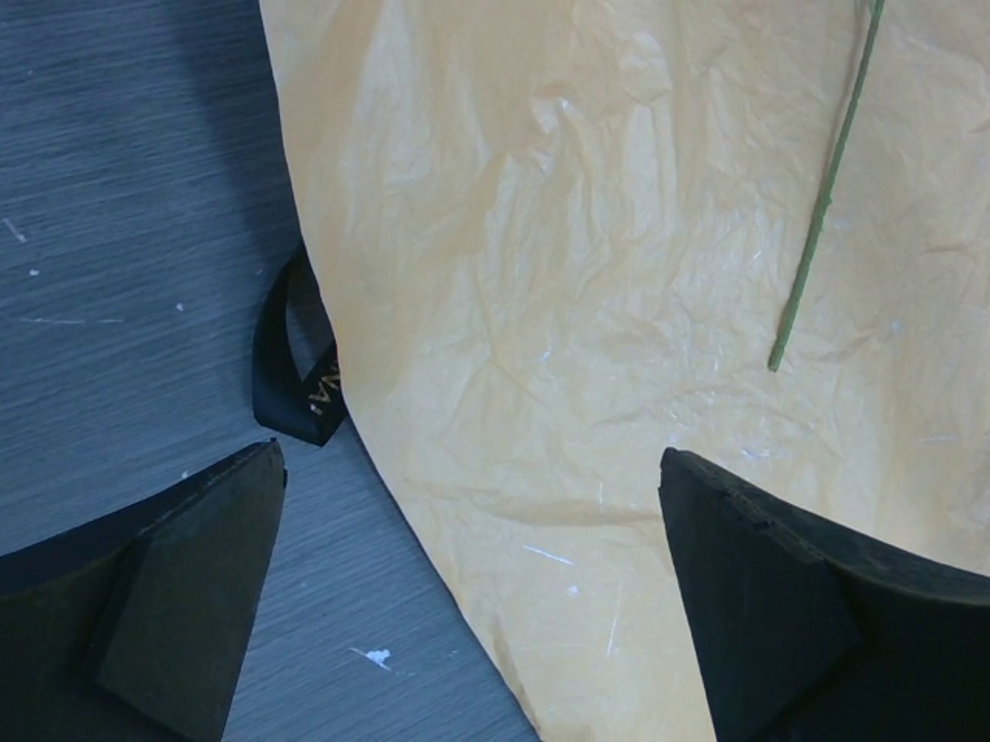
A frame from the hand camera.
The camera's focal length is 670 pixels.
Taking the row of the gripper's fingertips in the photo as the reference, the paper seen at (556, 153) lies above it.
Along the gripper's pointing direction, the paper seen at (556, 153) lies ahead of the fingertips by 0.201 m.
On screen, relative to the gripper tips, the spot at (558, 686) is lower.
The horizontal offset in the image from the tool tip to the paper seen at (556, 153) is 0.039 m right.
